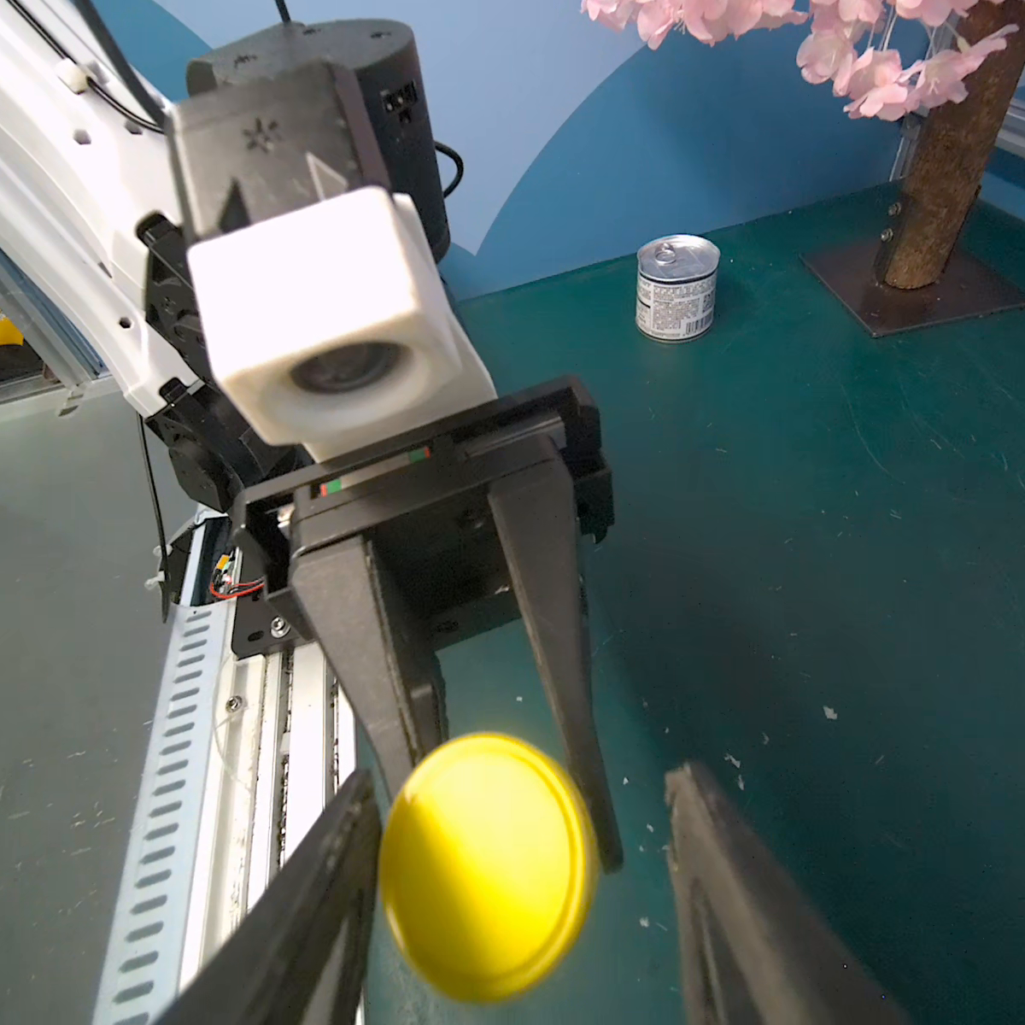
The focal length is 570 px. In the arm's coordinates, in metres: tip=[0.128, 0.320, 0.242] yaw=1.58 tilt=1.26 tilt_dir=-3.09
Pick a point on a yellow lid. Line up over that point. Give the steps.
Yellow lid: at (486, 866)
Going straight down, the gripper lands at: (518, 807)
Error right in the picture: about -0.004 m
Error up in the picture: about -0.009 m
Picture right, in the arm's axes = (cos(yaw), sin(yaw)) = (cos(1.58), sin(1.58)) = (-0.009, 1.000)
Picture up, in the arm's axes = (-sin(yaw), cos(yaw)) = (-1.000, -0.009)
Move = error right * picture right + error up * picture up = -0.004 * (-0.009, 1.000) + (-0.009) * (-1.000, -0.009) = (0.009, -0.004) m
Goal = tip + move = (0.128, 0.320) + (0.009, -0.004) = (0.137, 0.316) m
Length of the move = sqrt(0.009^2 + (-0.004)^2) = 0.010 m
Already lined up (within 0.02 m)? 0.010 < 0.02, so yes
